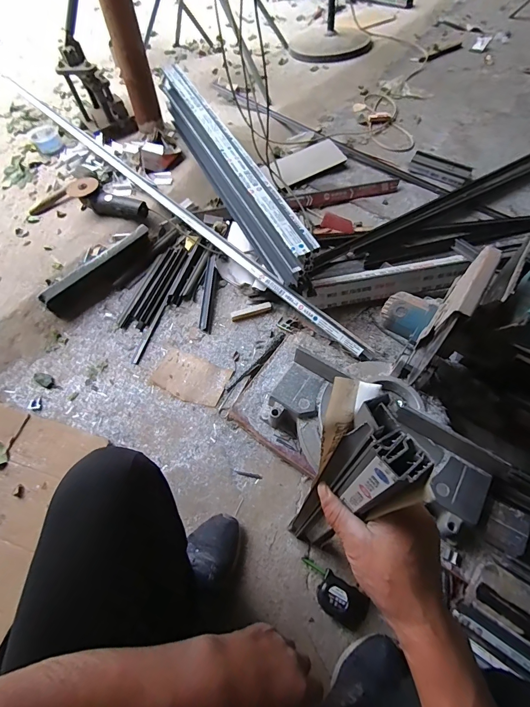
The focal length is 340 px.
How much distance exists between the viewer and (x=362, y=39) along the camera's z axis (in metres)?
1.798

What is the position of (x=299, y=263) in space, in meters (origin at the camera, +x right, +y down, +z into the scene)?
(0.086, -0.223, 0.856)

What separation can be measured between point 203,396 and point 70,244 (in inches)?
28.13

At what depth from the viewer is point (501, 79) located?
172.3 cm

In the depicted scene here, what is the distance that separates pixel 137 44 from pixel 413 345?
144.6 cm

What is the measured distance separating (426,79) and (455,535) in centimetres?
206.8

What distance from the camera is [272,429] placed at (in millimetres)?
841

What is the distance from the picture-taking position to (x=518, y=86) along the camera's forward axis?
5.542 ft

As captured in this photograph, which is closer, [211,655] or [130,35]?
[211,655]

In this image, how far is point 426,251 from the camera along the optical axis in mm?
1089

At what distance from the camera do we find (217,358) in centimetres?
97.7

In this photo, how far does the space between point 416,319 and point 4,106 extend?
7.437ft

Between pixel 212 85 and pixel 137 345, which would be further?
pixel 212 85

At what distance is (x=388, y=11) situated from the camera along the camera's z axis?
203.5 centimetres

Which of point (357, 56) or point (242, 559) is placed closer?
point (242, 559)

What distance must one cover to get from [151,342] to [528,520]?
986mm

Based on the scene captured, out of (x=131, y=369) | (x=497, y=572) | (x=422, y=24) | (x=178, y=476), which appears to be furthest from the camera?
(x=422, y=24)

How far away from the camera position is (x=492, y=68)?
5.798ft

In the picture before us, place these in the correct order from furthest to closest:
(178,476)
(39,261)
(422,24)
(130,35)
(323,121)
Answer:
(422,24) > (323,121) > (130,35) > (39,261) > (178,476)

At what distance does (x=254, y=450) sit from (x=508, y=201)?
1294mm

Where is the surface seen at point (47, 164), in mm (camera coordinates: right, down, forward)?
(-911, -791, 1444)

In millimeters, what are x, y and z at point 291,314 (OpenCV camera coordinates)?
(81, -119, 1042)

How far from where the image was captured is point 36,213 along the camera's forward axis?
1.267 meters
